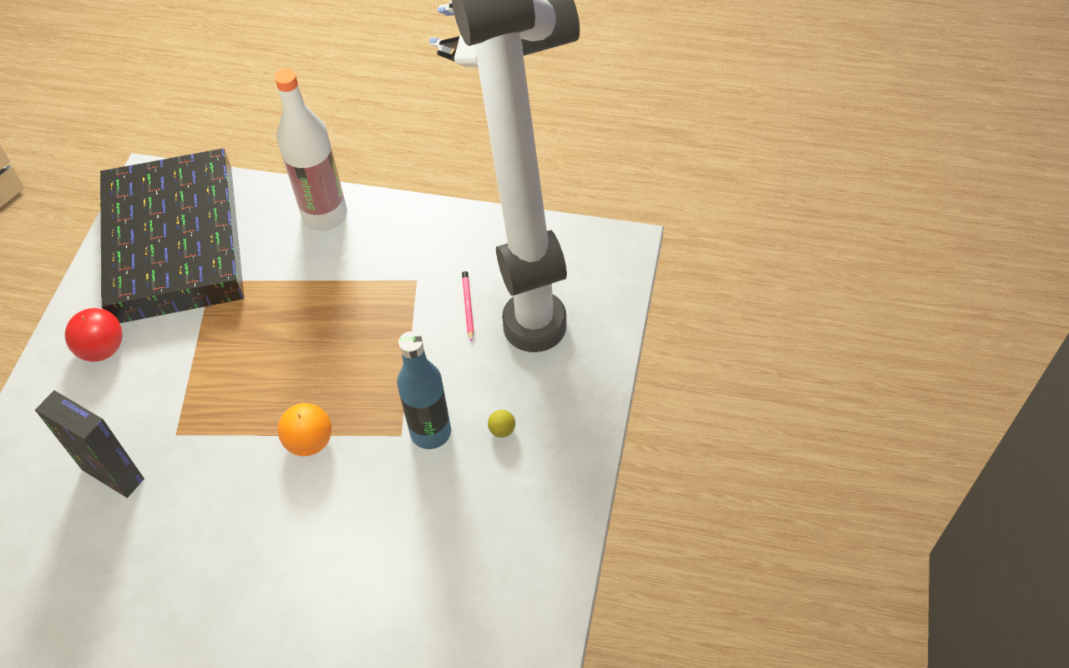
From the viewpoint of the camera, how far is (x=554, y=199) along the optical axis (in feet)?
8.91

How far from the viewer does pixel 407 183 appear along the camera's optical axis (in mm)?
2763

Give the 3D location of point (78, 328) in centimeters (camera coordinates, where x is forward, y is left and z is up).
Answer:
(166.4, 66.7, 0.8)

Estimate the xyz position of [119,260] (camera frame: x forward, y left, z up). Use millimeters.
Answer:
(1762, 643, 113)

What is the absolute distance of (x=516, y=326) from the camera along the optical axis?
5.529 ft

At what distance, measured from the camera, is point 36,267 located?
104.49 inches

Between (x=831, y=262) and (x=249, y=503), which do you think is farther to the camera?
(x=831, y=262)

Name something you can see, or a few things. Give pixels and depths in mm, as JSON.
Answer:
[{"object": "bottle", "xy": [308, 159], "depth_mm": 1710}, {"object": "ball", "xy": [501, 423], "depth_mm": 1591}]

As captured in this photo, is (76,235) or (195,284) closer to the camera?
(195,284)

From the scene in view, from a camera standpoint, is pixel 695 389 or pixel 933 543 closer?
pixel 933 543

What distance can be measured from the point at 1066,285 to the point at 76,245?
2.28 metres

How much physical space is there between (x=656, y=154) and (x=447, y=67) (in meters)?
0.62

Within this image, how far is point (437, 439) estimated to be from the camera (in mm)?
1597

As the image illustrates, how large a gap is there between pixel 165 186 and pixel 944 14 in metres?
2.16

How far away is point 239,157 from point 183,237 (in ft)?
3.61

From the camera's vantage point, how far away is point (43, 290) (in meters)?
2.61

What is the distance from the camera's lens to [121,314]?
1.74 meters

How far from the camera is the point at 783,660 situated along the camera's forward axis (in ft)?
6.81
